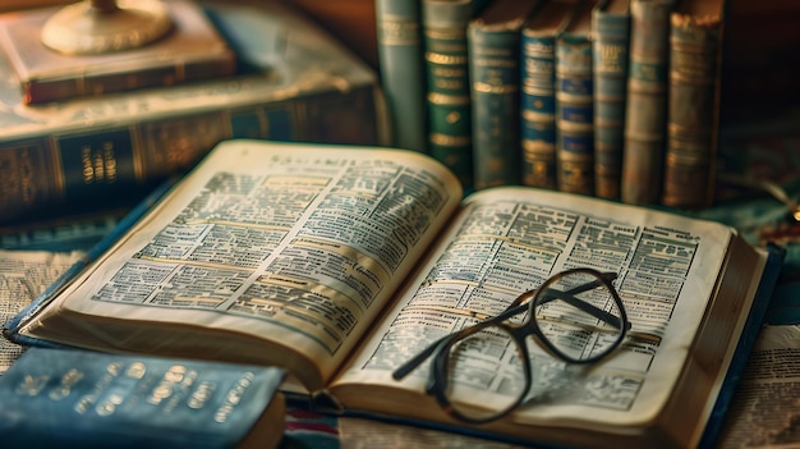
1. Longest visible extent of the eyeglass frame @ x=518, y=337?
13.8cm
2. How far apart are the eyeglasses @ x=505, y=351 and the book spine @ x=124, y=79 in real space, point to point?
43.8cm
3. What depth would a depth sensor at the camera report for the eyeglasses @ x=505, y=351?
88.7cm
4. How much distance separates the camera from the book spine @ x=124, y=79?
117.3cm
